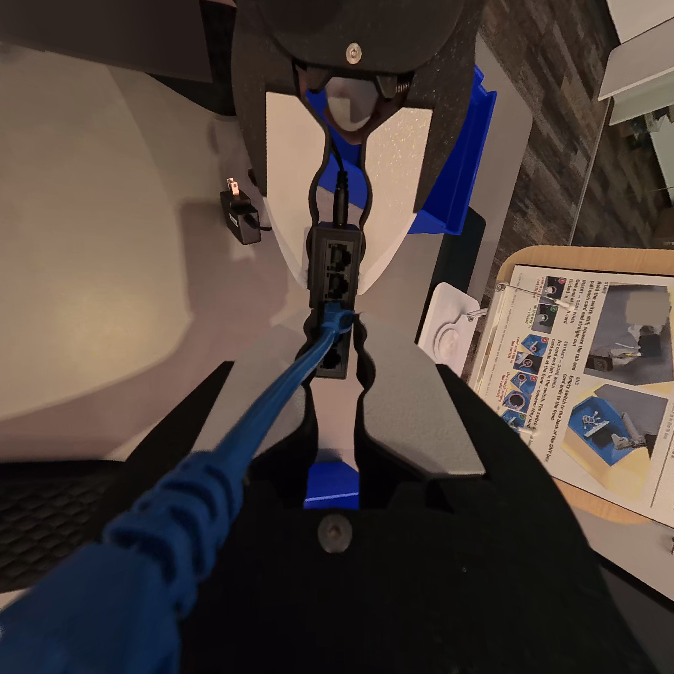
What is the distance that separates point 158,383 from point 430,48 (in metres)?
0.373

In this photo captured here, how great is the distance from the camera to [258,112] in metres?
0.121

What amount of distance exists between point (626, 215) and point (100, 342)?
4653mm

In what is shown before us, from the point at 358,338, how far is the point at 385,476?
0.053m

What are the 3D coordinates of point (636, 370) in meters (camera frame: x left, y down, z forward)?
(-0.370, 0.041, 0.349)

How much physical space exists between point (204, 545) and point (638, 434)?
0.494m

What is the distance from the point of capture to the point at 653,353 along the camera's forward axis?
1.125 ft

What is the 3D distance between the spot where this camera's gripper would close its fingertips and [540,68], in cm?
278.1

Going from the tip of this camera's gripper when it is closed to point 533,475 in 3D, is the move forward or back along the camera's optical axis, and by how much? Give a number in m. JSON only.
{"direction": "back", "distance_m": 0.080}

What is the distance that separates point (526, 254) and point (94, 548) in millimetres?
535

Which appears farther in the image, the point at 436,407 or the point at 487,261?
the point at 487,261

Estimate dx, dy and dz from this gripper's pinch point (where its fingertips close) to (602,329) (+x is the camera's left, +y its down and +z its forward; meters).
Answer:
(-0.350, 0.001, 0.230)

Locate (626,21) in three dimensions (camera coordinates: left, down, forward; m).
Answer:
(-2.175, -2.376, 2.128)

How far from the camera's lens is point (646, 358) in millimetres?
345

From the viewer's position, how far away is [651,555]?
8.500 feet

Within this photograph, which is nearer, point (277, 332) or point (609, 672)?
point (609, 672)

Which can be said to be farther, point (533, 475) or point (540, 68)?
point (540, 68)

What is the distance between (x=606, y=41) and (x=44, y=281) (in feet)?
12.732

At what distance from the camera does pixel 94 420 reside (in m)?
0.307

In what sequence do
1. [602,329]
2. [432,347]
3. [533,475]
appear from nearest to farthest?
[533,475]
[602,329]
[432,347]

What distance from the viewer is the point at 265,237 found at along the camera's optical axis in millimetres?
371

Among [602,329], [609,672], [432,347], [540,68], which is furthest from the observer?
[540,68]

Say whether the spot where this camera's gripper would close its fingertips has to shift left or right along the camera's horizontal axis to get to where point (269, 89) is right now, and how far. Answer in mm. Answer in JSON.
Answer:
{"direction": "left", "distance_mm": 27}

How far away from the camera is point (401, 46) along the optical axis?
0.104 m

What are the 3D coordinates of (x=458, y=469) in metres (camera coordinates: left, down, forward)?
(-0.027, 0.030, 0.063)

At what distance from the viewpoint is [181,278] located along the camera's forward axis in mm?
329

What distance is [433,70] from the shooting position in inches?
4.35
